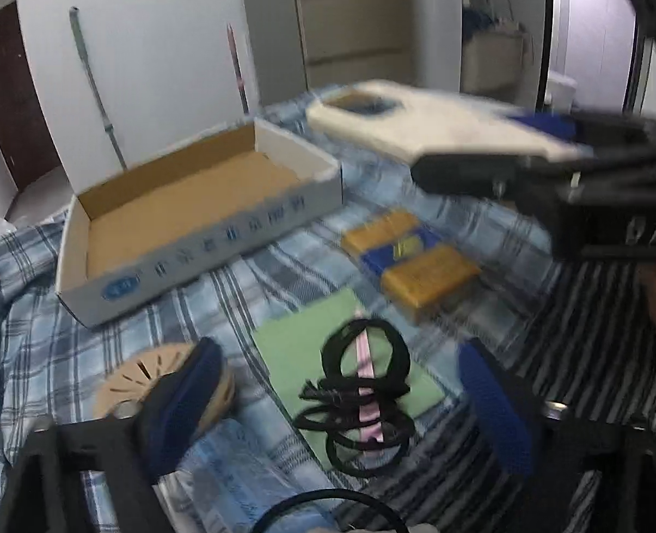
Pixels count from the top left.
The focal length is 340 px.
<question>What's the camera's distance to the spot at (102, 328)?</question>
<answer>around 0.210 metres</answer>
<question>Between the spot at (102, 328) and the spot at (516, 53), what's the distance?</question>
<answer>around 2.526 metres</answer>
<question>What's the distance to the spot at (118, 196) from the camera position?</question>
<answer>around 0.322 metres</answer>
<question>Give me the direct distance from the spot at (484, 61) to the spot at (359, 40).</question>
<answer>around 1.026 metres</answer>
<question>Depth check: which is nearer the camera, the spot at (484, 61) or the spot at (584, 462)?</question>
<answer>the spot at (584, 462)</answer>
<question>Give me the direct distance from the spot at (124, 147) to the spot at (584, 462).</question>
<answer>around 1.520 metres</answer>
<question>Next: depth of the spot at (516, 53) minus depth of the spot at (359, 40).</question>
<answer>around 0.655 metres</answer>
<question>Compute the depth of the spot at (124, 147) in camera coordinates.</question>
<answer>around 1.145 metres</answer>
